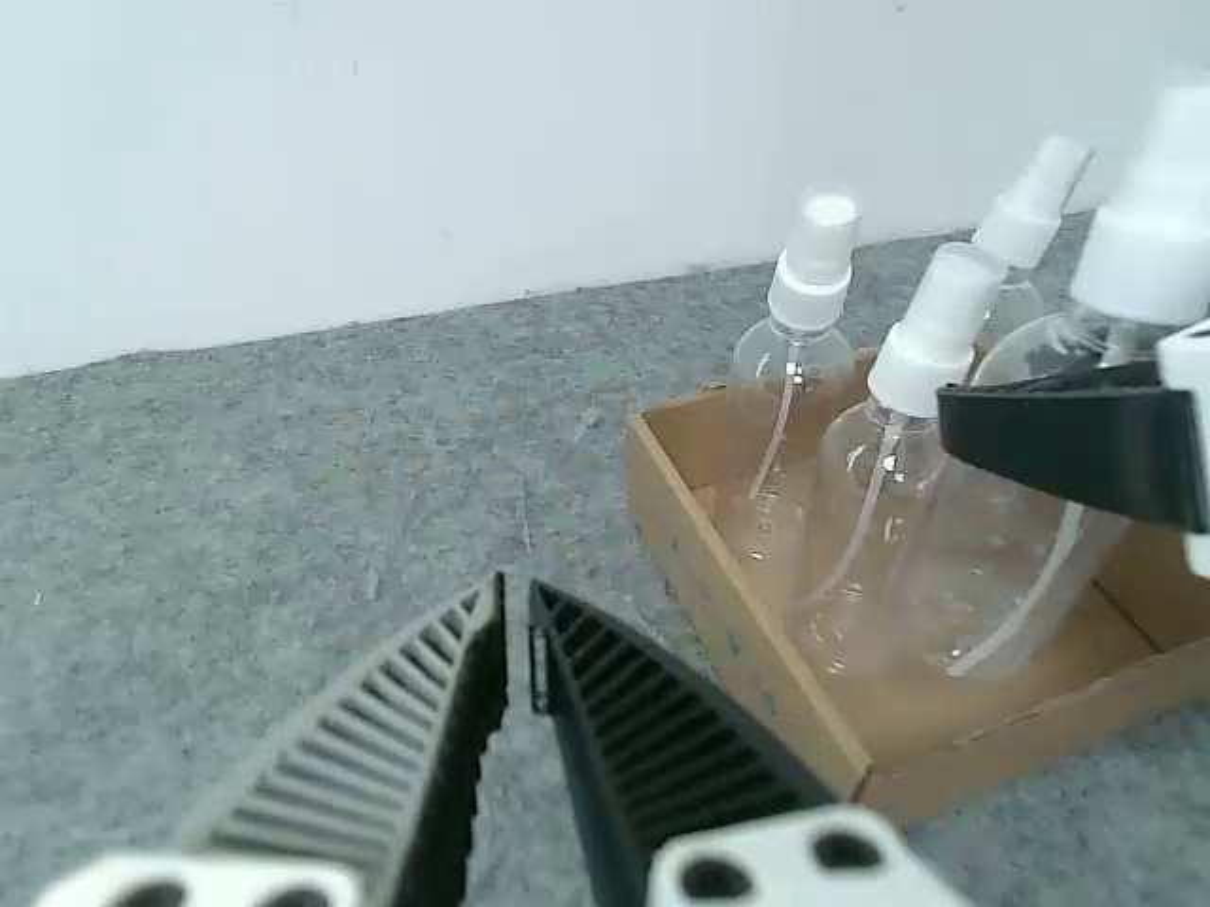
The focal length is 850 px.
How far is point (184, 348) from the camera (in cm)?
42.6
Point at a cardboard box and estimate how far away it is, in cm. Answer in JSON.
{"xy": [1154, 618], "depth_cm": 30.1}
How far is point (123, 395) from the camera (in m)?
0.40
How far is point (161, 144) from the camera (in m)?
0.36
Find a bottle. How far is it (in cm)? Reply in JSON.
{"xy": [880, 452], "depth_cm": 23.3}
